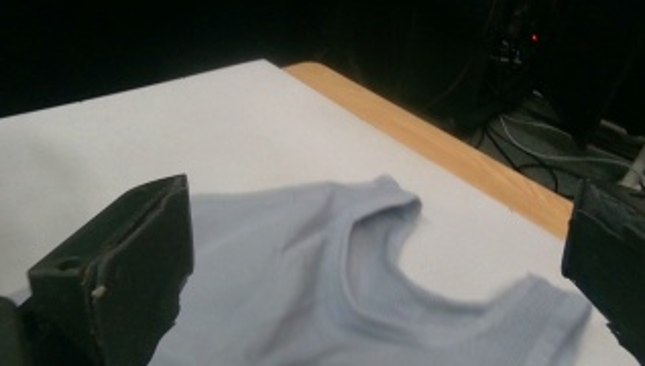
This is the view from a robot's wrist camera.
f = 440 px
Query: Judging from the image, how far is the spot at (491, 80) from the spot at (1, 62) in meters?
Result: 1.583
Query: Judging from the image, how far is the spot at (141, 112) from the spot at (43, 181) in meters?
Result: 0.136
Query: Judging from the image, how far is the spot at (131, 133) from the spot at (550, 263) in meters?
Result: 0.416
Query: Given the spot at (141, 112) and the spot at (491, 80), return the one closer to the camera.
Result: spot at (141, 112)
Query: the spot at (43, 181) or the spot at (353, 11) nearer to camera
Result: spot at (43, 181)
